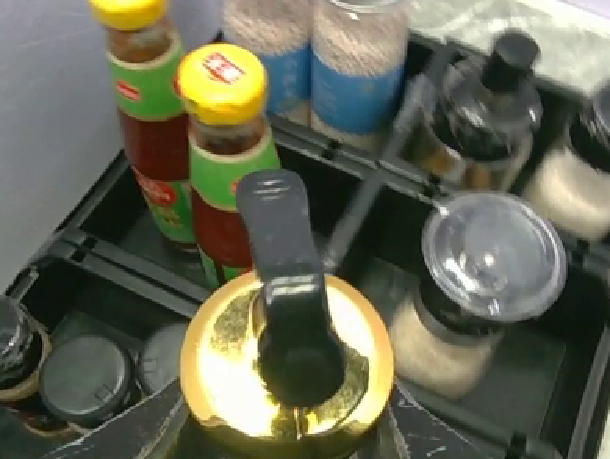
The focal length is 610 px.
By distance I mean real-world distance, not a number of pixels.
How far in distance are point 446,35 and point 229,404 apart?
0.501 m

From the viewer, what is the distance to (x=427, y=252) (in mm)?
264

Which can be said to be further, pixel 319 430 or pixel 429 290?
pixel 429 290

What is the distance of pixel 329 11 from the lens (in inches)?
14.12

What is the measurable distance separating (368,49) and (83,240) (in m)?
0.196

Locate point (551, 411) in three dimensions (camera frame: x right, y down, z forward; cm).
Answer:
(14.8, 10.9, 35.3)

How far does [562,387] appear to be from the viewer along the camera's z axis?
358 millimetres

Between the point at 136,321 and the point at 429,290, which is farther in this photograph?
the point at 136,321

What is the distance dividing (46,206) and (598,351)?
1.202 ft

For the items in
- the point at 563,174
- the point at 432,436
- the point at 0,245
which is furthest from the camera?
the point at 0,245

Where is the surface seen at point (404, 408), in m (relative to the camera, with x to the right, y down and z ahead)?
(0.017, 0.030, 0.101)

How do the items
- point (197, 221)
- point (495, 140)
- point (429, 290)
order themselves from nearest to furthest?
point (429, 290)
point (197, 221)
point (495, 140)

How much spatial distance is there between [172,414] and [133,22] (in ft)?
0.711

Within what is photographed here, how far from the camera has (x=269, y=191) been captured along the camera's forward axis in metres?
0.100

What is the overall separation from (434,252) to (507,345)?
151mm

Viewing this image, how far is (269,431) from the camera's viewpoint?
0.104 meters

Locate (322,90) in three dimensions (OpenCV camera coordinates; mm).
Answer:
(12, -88, 403)

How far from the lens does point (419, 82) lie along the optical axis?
39.4 centimetres

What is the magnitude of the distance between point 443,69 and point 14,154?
0.272m

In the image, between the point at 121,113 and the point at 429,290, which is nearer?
the point at 429,290

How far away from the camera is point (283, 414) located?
10.5cm

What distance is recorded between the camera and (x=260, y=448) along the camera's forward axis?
4.11 inches

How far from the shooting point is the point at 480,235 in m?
0.268
